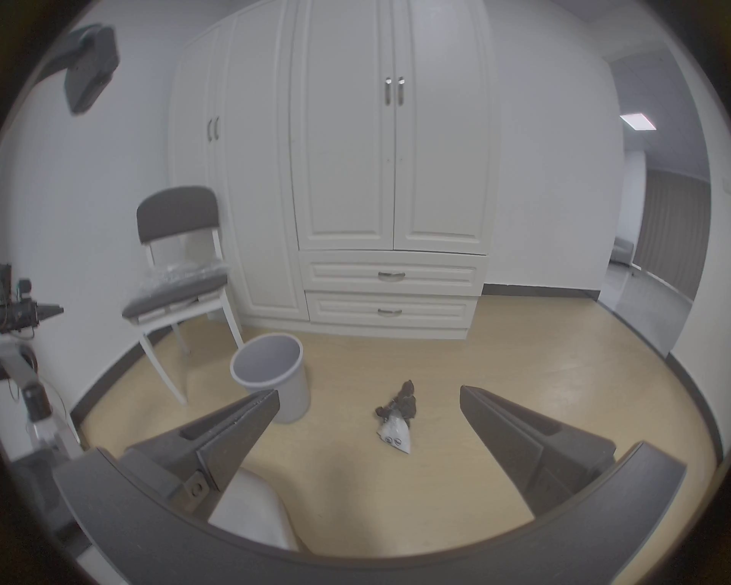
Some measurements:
What's the camera's distance to pixel x=243, y=309?
101.4 centimetres

At what distance from the camera does pixel x=443, y=147 appear?
57.3 centimetres

Can you tell how far pixel x=241, y=154 is from the camera?
64.5 centimetres

Would you say pixel x=417, y=315 is behind pixel x=398, y=217, depth-wise, from the camera's view? Write 1 for yes and 0 for no.
1

In this picture, how far from the camera is pixel x=307, y=458?
46.5 centimetres

Looking at this photo, what's the depth of pixel x=423, y=133?
56.1 centimetres

